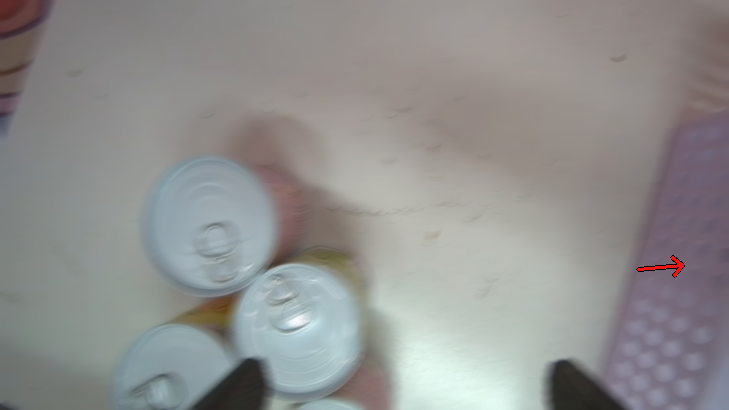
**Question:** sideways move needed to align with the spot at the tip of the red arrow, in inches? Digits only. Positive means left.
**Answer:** -6.9

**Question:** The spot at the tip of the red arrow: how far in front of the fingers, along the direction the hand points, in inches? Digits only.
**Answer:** 3.8

